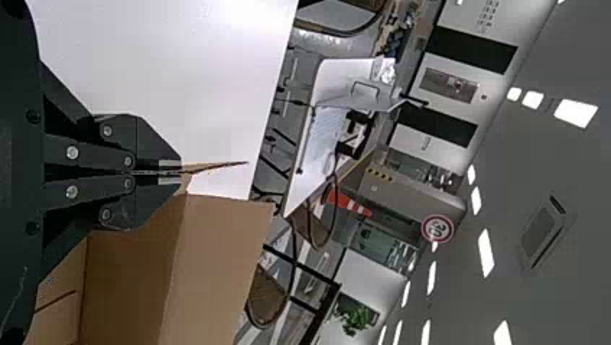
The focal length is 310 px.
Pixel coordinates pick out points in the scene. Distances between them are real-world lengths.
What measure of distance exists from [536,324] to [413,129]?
7.79 m

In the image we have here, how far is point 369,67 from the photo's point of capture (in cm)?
144.2

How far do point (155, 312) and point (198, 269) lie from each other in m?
0.05

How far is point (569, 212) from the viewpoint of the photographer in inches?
128.06

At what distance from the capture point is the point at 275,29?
1.449ft

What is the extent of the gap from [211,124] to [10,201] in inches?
12.37

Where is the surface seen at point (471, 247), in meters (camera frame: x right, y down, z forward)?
(3.192, 1.446, 5.963)

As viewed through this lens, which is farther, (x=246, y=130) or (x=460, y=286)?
(x=460, y=286)

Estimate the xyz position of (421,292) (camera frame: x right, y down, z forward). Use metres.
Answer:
(3.102, 3.223, 8.344)

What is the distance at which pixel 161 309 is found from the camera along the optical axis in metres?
0.25

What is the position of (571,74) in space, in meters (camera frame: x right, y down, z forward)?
(4.210, -1.560, 4.887)

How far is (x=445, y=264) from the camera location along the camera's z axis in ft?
24.06

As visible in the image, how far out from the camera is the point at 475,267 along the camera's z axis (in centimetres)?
528.7

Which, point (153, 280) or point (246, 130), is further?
point (246, 130)

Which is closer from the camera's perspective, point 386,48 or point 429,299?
point 386,48

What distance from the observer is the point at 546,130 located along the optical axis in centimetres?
484.6

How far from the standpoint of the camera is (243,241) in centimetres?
27.0

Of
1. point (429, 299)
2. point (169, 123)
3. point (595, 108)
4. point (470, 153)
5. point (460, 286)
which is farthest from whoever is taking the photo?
point (470, 153)

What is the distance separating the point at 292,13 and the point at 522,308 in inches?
162.27

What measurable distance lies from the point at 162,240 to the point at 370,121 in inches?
49.40

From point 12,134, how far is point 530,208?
519.1 cm

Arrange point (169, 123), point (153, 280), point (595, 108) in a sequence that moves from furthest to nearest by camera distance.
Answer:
point (595, 108), point (169, 123), point (153, 280)

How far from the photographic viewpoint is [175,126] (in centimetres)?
35.1
